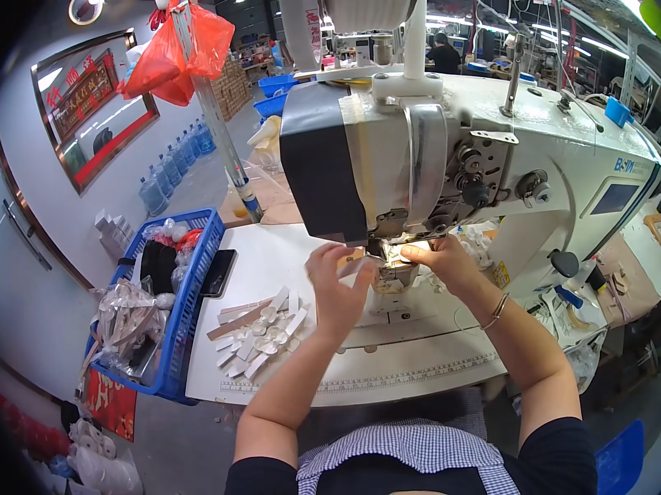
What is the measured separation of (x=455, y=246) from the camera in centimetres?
32.1

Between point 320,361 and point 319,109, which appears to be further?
point 320,361

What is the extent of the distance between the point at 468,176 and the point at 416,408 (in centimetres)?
53.6

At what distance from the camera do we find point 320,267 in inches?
13.58

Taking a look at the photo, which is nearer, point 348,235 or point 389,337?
point 348,235

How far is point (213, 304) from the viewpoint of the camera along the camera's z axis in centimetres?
58.8

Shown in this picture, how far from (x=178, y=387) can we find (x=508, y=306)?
2.246 ft

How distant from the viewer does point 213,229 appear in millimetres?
747

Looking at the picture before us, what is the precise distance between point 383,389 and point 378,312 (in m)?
0.150

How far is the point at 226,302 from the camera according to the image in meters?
0.592

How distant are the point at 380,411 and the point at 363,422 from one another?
6.6 cm

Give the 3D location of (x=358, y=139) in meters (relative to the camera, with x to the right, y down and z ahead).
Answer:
(0.018, -0.073, 0.161)

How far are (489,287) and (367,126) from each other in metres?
0.258

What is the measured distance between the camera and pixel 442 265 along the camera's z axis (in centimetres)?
30.3

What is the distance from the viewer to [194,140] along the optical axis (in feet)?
9.995

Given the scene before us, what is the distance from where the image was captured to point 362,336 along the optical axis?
471 mm

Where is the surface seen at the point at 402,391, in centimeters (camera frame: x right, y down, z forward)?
(12.2, 25.5, 38.4)

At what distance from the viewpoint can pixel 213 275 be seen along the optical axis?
0.649 m

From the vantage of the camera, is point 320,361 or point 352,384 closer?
point 320,361

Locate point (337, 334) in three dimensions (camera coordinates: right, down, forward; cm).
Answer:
(0.9, 11.9, 33.4)

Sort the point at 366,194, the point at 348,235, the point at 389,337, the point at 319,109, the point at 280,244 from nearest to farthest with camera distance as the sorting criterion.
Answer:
the point at 319,109 < the point at 366,194 < the point at 348,235 < the point at 389,337 < the point at 280,244

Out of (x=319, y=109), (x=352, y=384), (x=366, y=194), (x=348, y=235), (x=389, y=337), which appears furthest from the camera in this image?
(x=389, y=337)

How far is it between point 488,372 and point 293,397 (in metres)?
0.358
